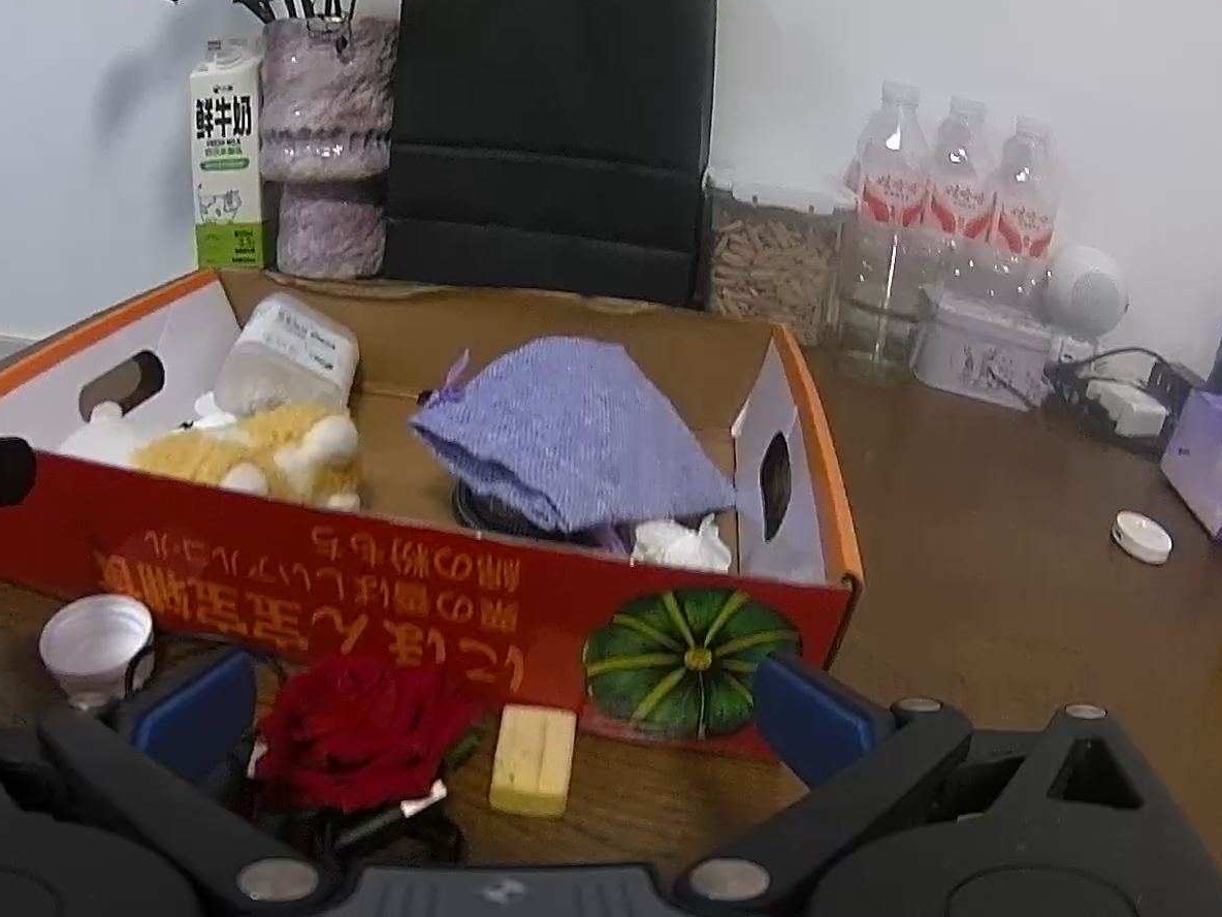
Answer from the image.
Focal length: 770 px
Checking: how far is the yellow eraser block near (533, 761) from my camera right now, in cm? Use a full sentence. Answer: Relative to the camera, the yellow eraser block near (533, 761) sits at a depth of 20.9 centimeters.
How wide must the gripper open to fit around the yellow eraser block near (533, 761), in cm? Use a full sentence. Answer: The estimated width of the yellow eraser block near (533, 761) is 2.3 centimeters.
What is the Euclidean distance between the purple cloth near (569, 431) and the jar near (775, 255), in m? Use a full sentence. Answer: The purple cloth near (569, 431) and the jar near (775, 255) are 0.358 meters apart.
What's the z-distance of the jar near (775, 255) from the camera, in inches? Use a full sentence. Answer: From the lens, the jar near (775, 255) is about 21.9 inches away.
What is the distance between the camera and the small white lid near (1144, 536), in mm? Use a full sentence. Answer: The small white lid near (1144, 536) lies at roughly 329 millimeters from the camera.
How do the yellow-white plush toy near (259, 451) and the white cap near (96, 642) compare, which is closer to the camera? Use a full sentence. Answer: Of the yellow-white plush toy near (259, 451) and the white cap near (96, 642), nearest the camera position is the white cap.
